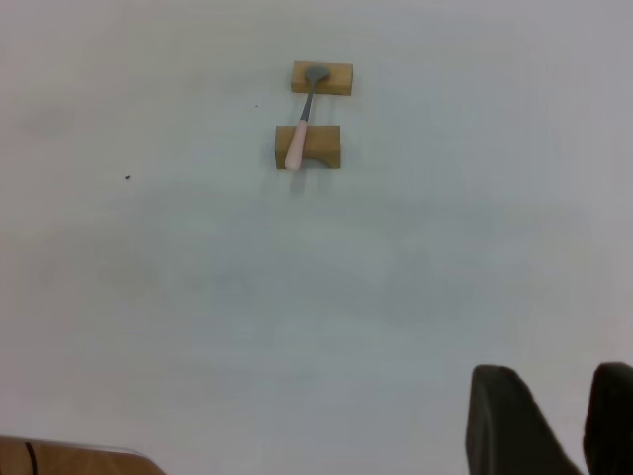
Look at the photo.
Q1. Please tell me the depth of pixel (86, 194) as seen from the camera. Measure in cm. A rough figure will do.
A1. 56

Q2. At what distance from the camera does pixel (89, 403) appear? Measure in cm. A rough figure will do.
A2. 47

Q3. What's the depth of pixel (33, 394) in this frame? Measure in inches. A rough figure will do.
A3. 19

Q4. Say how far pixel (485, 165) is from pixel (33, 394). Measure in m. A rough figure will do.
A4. 0.44

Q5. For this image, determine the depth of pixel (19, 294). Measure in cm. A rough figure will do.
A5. 51

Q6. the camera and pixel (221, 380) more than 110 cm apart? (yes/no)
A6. no

